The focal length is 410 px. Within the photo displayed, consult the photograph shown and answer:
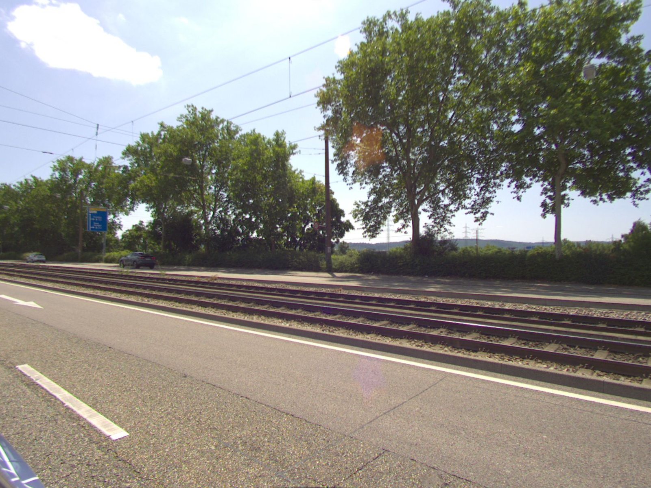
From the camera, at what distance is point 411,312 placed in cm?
962

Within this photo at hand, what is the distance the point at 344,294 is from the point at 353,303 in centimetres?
338

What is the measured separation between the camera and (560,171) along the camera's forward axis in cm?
2327

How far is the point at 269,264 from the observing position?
35955 millimetres

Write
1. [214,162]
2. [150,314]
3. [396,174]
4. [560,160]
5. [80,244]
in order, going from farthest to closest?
[80,244] > [214,162] > [396,174] > [560,160] > [150,314]

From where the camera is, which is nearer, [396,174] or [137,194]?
[396,174]

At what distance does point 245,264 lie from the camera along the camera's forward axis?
124 feet

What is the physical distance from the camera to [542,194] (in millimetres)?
26928

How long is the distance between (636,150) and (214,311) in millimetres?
22126

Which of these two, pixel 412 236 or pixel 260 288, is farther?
pixel 412 236

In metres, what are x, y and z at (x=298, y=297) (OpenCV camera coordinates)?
(-0.90, 1.69, 13.15)

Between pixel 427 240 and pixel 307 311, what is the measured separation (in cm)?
1856

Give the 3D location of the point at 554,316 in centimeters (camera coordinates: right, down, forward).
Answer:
(543, 167, 971)

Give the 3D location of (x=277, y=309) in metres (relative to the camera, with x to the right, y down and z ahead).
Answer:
(-1.35, 1.78, 11.34)

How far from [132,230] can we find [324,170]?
57019 millimetres

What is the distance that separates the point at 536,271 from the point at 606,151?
7.31 m

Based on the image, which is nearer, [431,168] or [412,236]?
[431,168]

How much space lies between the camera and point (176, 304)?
11865 mm

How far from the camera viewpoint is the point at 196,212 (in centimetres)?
4817

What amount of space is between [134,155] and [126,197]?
4952 millimetres

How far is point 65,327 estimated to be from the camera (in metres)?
7.92

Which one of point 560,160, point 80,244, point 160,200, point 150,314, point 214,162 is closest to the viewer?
point 150,314

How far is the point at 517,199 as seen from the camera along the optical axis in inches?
1075
